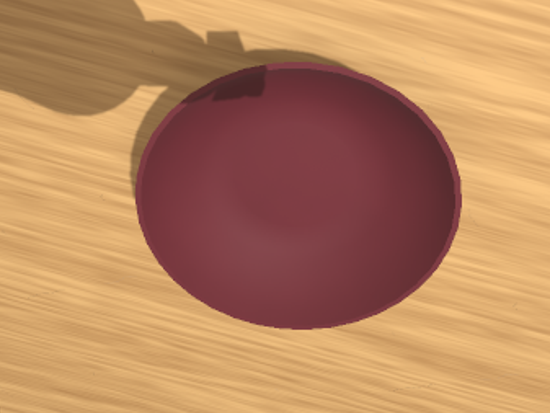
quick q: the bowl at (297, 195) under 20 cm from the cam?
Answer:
No.
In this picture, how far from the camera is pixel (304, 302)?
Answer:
36 cm, roughly.
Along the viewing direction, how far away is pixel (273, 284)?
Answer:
Somewhere near 37 cm.
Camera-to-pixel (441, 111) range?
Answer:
32 cm or so.
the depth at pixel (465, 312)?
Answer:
The depth is 40 cm.
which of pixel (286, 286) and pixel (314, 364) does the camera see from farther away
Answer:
Pixel (314, 364).
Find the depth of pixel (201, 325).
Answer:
It's 42 cm away.
